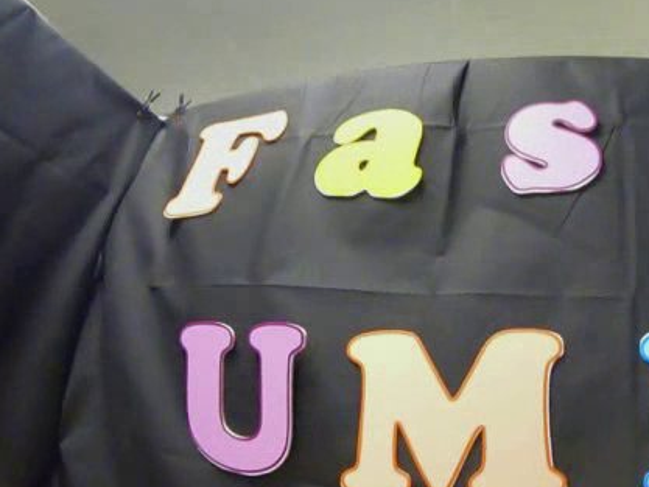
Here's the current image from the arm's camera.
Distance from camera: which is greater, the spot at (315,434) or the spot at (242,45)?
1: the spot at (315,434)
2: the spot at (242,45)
2
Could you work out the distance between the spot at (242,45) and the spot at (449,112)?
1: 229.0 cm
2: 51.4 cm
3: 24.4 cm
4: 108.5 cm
1
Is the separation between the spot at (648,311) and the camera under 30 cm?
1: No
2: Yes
1
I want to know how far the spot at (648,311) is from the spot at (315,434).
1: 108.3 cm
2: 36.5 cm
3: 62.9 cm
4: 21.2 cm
3
